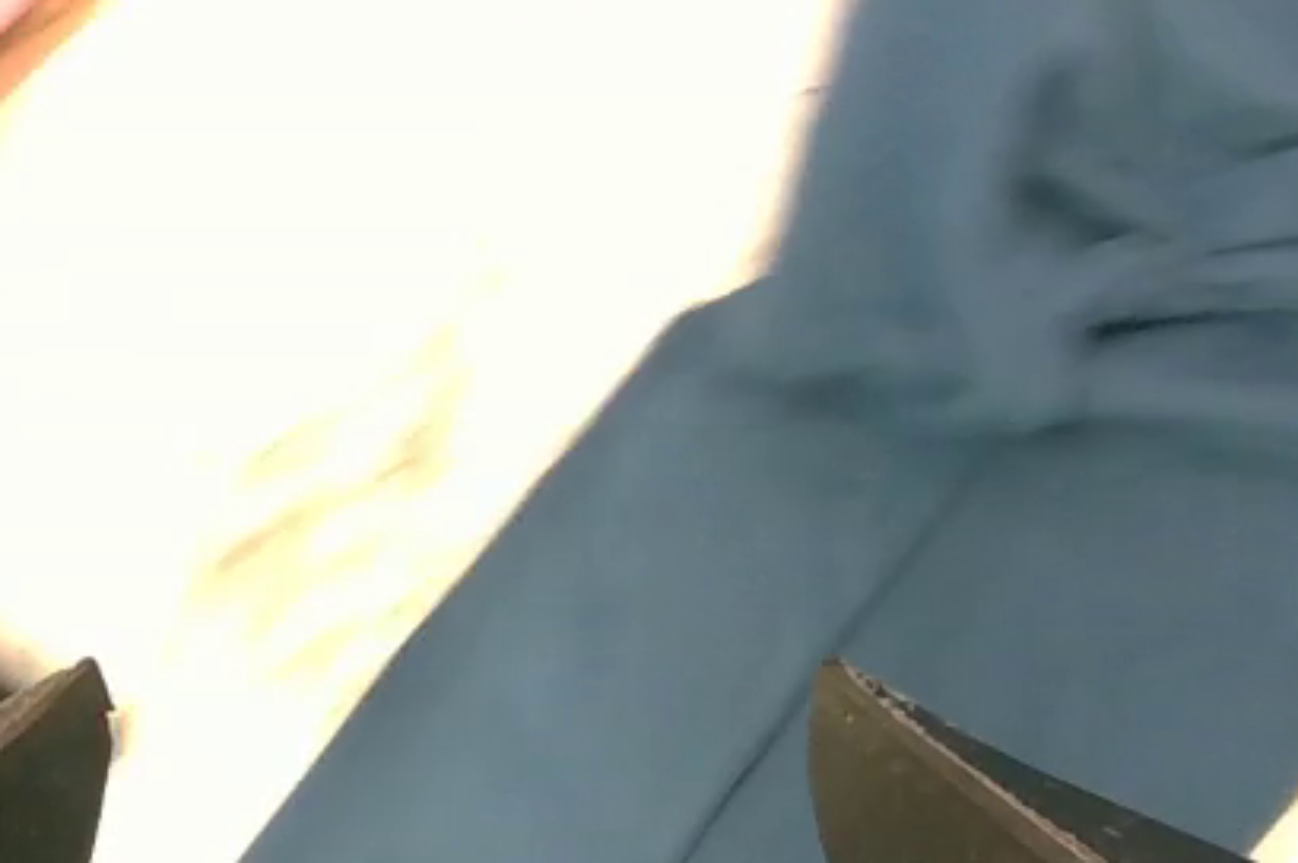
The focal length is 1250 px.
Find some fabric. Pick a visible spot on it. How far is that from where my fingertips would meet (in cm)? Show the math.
Where the fingertips would meet: pixel (454, 703), depth ~ 14.9 cm
Fabric: pixel (1080, 429), depth ~ 35.2 cm
Ahead = object depth - fingertip depth = 35.2 - 14.9 = 20.3 cm
Right of the fingertips ~ 17.6 cm
Down from the fingertips ~ -4.9 cm
Total distance = sqrt(ahead**2 + right**2 + down**2) = sqrt(20.3**2 + 17.6**2 + (-4.9)**2) = 27.3 cm
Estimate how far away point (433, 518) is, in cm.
39.9
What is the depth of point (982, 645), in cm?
34.5
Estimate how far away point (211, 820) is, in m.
0.396
